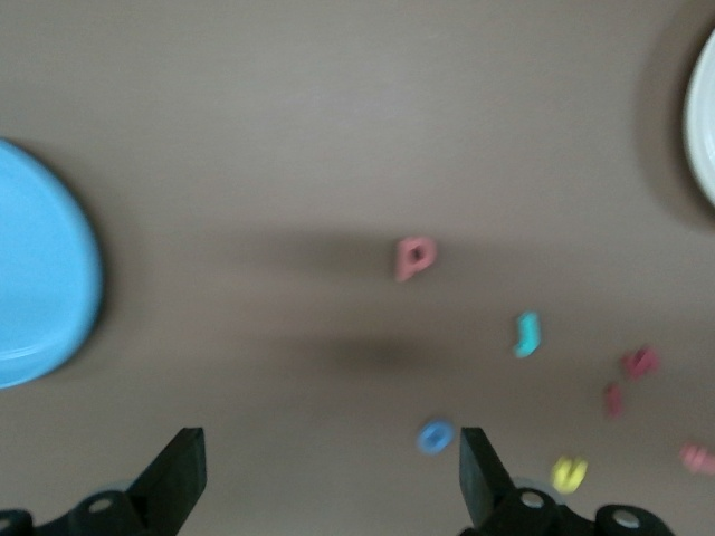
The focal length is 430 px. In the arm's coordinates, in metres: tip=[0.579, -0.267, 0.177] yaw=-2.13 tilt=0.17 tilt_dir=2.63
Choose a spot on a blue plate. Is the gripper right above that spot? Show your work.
Blue plate: at (50, 267)
Spot straight below the gripper: (345, 290)
Error right in the picture ≈ -0.228 m
Error up in the picture ≈ 0.026 m
Picture right, in the arm's axes = (cos(yaw), sin(yaw)) = (cos(-2.13), sin(-2.13)) = (-0.531, -0.848)
Picture up, in the arm's axes = (-sin(yaw), cos(yaw)) = (0.848, -0.531)
Move = error right × picture right + error up × picture up = -0.228 × (-0.531, -0.848) + 0.026 × (0.848, -0.531) = (0.143, 0.180) m
Goal = tip + move = (0.579, -0.267) + (0.143, 0.180) = (0.722, -0.087) m
Distance to move = √(0.143² + 0.180²) = 0.230 m
Lined up (within 0.02 m)? 0.230 ≥ 0.02, so no
